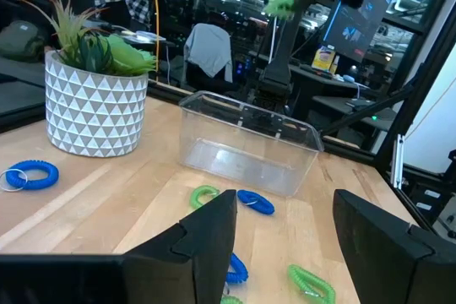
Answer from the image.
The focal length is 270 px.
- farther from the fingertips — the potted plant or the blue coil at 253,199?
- The potted plant.
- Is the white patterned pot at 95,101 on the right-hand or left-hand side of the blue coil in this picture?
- Left.
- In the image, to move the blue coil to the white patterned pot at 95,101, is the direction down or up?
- Up.
